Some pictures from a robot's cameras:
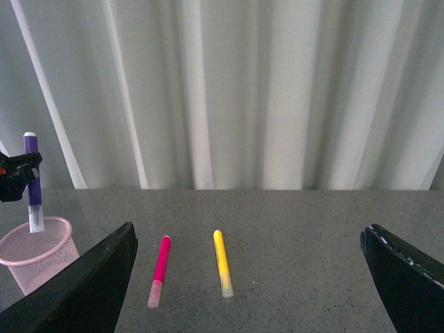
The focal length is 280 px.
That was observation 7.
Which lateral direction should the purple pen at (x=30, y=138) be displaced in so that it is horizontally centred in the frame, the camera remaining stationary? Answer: right
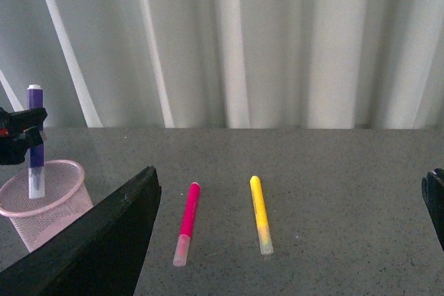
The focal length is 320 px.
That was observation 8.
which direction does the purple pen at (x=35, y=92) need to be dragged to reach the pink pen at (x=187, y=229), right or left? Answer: right
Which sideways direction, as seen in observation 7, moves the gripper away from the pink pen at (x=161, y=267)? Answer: right
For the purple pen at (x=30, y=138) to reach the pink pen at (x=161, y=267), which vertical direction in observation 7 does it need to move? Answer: down
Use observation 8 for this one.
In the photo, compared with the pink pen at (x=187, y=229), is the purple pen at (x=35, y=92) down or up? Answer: up
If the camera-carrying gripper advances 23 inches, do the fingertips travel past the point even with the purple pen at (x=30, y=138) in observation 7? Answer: Yes
